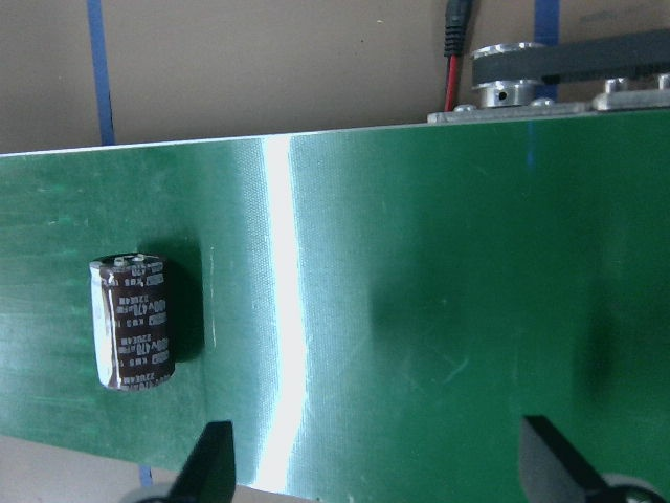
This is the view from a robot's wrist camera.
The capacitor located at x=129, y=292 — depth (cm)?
Approx. 19 centimeters.
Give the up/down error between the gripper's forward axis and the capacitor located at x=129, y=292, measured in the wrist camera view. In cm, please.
Up 4 centimeters.
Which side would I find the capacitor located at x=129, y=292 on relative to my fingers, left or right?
Left.
